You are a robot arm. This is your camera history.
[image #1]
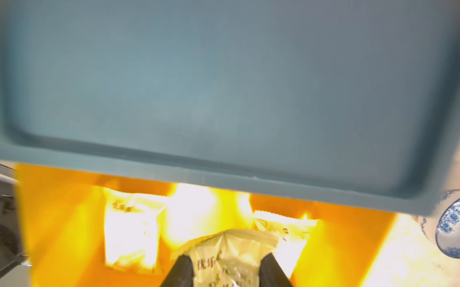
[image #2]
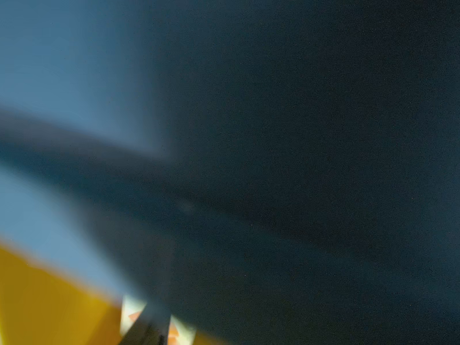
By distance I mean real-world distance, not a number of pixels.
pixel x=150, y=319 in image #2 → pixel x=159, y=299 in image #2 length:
1.2 centimetres
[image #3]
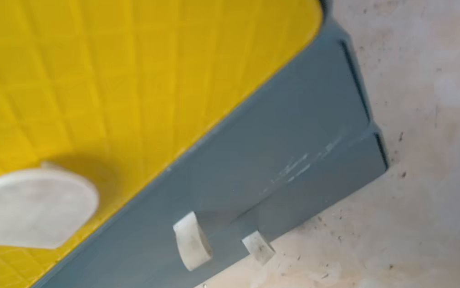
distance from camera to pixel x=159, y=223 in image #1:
13.7 centimetres
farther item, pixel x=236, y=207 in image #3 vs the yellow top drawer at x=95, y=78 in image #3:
pixel x=236, y=207 in image #3
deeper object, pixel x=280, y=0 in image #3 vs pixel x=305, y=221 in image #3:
pixel x=305, y=221 in image #3
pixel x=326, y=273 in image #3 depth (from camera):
21.4 centimetres
